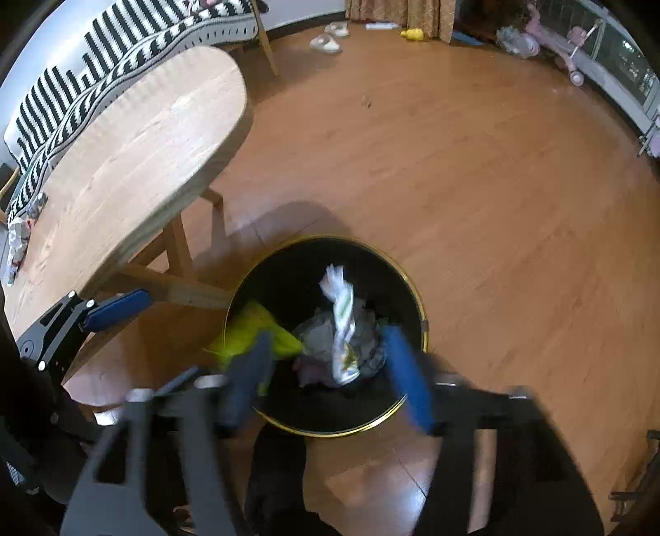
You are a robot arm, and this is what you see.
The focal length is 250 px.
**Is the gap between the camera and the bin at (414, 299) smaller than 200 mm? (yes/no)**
No.

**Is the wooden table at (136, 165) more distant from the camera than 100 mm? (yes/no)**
Yes.

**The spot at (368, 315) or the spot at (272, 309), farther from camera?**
The spot at (368, 315).

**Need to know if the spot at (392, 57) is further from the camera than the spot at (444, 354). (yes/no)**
Yes.

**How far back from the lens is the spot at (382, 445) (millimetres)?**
443 mm.

